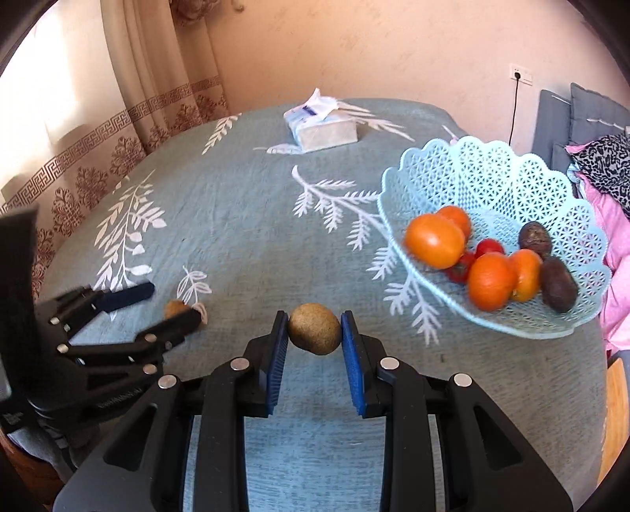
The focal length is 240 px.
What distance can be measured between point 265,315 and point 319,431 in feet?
0.305

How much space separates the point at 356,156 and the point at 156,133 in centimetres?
64.7

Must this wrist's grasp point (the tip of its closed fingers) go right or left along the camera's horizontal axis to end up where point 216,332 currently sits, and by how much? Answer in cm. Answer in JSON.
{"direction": "left", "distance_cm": 7.5}

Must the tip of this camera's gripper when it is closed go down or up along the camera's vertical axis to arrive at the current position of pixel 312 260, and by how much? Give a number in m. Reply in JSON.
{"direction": "up", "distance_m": 0.035}

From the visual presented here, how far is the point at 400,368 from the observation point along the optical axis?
2.92 inches

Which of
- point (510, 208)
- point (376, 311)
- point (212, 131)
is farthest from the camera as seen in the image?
point (212, 131)

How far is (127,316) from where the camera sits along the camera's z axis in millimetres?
191

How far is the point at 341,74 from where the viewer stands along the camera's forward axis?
0.854 metres

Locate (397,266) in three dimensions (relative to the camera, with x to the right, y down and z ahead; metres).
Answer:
(0.069, 0.007, 0.188)

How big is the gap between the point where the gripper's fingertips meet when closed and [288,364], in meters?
0.041

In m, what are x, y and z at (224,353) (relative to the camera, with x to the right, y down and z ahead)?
(-0.063, 0.069, 0.158)

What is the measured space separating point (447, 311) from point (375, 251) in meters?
0.080

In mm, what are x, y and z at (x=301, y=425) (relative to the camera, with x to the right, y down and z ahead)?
(-6, 98, 118)

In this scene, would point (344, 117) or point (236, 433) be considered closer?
point (236, 433)

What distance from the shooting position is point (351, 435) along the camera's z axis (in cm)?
11.0

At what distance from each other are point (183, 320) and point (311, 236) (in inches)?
5.27

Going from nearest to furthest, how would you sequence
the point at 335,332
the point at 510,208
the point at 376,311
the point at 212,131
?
the point at 335,332 < the point at 376,311 < the point at 510,208 < the point at 212,131

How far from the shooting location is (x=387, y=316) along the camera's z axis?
0.161 metres

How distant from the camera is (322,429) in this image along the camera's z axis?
0.378 feet

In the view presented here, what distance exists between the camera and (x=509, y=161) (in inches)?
7.06

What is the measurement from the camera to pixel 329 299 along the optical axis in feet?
0.584

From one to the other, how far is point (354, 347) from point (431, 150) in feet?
0.698

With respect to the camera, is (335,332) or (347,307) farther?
(347,307)

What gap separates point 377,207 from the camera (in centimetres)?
24.0

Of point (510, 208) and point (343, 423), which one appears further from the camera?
point (510, 208)

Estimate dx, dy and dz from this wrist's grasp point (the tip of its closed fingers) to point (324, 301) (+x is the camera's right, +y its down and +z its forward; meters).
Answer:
(0.008, -0.005, 0.048)

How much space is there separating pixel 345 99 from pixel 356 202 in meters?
0.374
